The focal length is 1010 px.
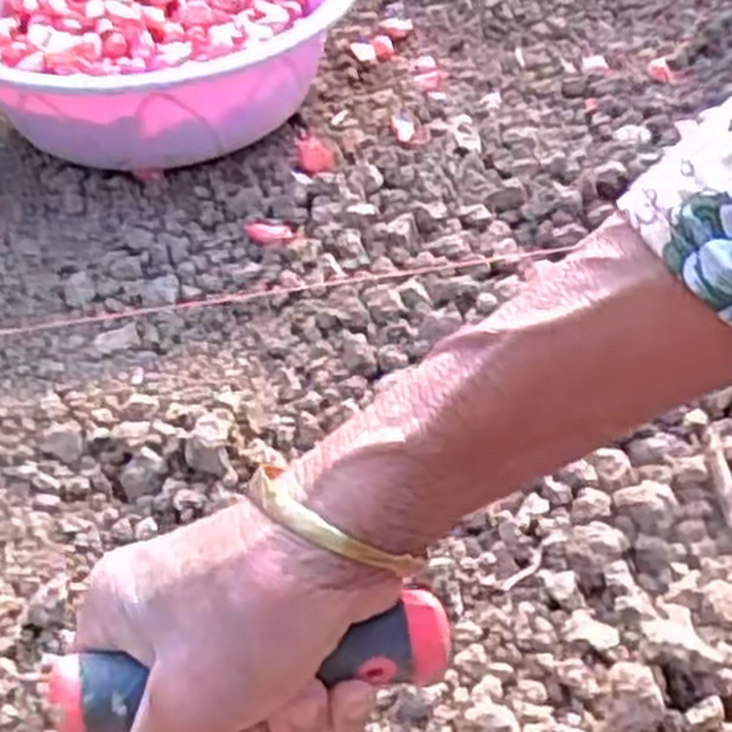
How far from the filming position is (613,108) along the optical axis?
2.958ft

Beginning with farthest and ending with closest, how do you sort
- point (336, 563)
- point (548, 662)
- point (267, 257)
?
1. point (267, 257)
2. point (548, 662)
3. point (336, 563)

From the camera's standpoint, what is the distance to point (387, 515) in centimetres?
27.6

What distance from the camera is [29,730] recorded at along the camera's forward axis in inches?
20.56

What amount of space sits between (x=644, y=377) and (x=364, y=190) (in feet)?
1.882

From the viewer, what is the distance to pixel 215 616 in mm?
274

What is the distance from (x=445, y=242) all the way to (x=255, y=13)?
31.8cm

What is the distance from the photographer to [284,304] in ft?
2.459

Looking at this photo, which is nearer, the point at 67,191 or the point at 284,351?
the point at 284,351

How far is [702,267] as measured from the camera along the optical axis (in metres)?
0.266

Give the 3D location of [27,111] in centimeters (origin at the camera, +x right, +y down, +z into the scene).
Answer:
(-27.9, -20.9, 81.8)

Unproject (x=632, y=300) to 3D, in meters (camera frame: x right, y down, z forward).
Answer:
(0.071, -0.018, 0.271)

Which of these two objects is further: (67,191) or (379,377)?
(67,191)

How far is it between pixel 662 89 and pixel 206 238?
0.452 m

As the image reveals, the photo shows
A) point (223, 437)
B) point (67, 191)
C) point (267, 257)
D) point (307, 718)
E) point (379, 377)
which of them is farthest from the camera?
point (67, 191)

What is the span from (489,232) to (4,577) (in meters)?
0.427

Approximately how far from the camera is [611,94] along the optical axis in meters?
0.918

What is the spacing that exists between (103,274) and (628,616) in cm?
44.7

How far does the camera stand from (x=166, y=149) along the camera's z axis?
854 millimetres

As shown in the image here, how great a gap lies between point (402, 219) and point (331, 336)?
0.438ft

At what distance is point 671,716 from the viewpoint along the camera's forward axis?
0.508 meters

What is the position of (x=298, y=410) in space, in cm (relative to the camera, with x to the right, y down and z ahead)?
(-4.4, 2.9, 66.7)

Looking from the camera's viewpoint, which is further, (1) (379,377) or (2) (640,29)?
(2) (640,29)
